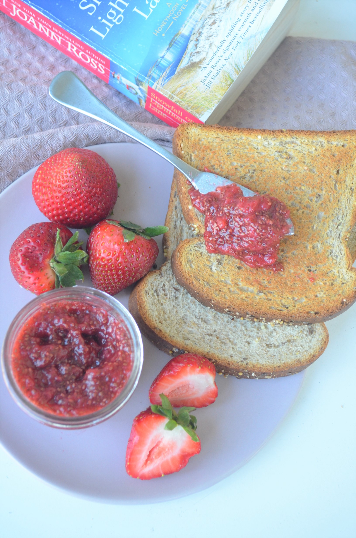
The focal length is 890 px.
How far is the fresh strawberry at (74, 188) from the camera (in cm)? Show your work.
Opposite edges: (31, 189), (118, 189)
Actual span: about 4.8 cm
Span in pixels = 118 - 31 = 87 px
Distance from the camera = focal length * actual span / span in pixels = 890 * 4.8 / 87 = 49.1 cm
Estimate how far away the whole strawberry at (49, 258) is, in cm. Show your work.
Opposite edges: (9, 257), (88, 257)
Actual span: about 4.3 cm
Span in pixels = 88 - 9 = 79 px
Distance from the camera = focal length * actual span / span in pixels = 890 * 4.3 / 79 = 48.4 cm
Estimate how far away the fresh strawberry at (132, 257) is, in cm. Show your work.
Opposite edges: (86, 252), (158, 252)
Actual span: about 3.9 cm
Span in pixels = 158 - 86 = 72 px
Distance from the camera = focal length * actual span / span in pixels = 890 * 3.9 / 72 = 48.2 cm
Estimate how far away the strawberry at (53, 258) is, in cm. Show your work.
Opposite edges: (9, 257), (88, 257)
Actual span: about 4.3 cm
Span in pixels = 88 - 9 = 79 px
Distance from the camera = focal length * actual span / span in pixels = 890 * 4.3 / 79 = 48.4 cm
